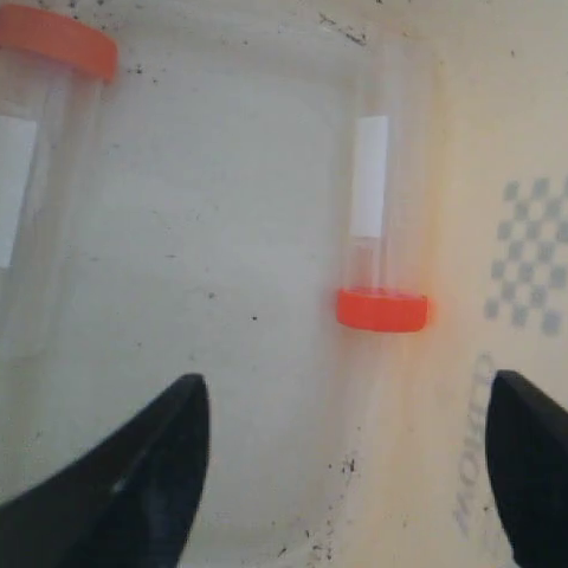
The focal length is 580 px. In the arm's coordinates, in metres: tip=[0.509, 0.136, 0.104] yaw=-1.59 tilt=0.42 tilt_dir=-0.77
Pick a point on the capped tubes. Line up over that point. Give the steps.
Capped tubes: at (369, 259)
Where the gripper would land: (268, 330)
Gap right in the picture ≈ 0.039 m
Gap up in the picture ≈ 0.027 m
Picture right, in the arm's axes = (cos(yaw), sin(yaw)) = (cos(-1.59), sin(-1.59)) = (-0.019, -1.000)
Picture up, in the arm's axes = (-sin(yaw), cos(yaw)) = (1.000, -0.019)
Move = gap right × picture right + gap up × picture up = 0.039 × (-0.019, -1.000) + 0.027 × (1.000, -0.019) = (0.026, -0.040) m
New position = tip + move = (0.509, 0.136) + (0.026, -0.040) = (0.535, 0.096) m
Distance to move = √(0.026² + (-0.040)²) = 0.048 m
Lined up already (within 0.02 m)? 0.048 ≥ 0.02, so no
